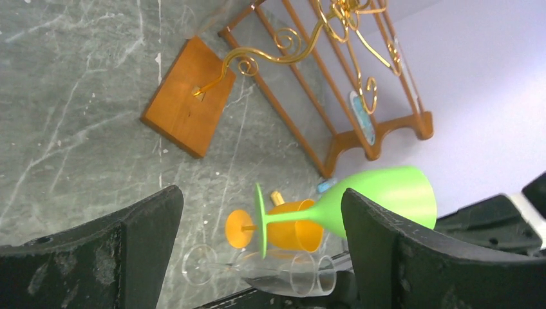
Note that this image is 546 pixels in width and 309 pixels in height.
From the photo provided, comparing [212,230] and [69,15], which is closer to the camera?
[69,15]

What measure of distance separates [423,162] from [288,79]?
1.485ft

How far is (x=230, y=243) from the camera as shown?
0.522 meters

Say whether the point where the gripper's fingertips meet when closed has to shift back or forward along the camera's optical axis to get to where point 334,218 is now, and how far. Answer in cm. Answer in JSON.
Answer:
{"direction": "forward", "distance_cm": 11.6}

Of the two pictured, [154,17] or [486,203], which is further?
[154,17]

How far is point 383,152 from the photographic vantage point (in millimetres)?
864

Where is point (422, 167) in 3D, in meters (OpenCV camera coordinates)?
(0.427, 0.031, 0.787)

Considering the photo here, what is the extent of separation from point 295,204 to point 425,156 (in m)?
0.524

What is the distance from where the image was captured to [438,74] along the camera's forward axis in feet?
2.578

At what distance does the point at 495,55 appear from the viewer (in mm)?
705

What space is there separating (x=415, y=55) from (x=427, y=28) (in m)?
0.083

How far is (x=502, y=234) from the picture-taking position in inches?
10.81

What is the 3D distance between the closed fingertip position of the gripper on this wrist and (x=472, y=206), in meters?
0.278

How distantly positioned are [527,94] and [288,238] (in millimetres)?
683

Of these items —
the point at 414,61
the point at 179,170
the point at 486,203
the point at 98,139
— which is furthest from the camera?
the point at 414,61

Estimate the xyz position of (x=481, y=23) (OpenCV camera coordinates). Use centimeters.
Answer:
(55.6, -35.4, 73.1)

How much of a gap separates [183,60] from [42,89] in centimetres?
21.7

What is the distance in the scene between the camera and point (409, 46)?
845mm

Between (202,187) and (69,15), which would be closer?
(69,15)

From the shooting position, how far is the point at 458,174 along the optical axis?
729 mm

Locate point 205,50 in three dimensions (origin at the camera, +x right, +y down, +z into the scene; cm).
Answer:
(-13.1, -20.6, 53.8)

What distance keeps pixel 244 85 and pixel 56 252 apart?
23.93 inches

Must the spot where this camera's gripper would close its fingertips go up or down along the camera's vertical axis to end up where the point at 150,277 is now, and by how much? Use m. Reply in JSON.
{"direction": "down", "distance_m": 0.031}

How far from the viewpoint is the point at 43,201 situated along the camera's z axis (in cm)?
32.2

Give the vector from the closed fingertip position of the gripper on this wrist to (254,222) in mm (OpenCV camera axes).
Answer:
(-31, 121, 432)

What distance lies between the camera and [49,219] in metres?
0.323

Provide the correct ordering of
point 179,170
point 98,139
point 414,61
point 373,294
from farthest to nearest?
point 414,61, point 179,170, point 98,139, point 373,294
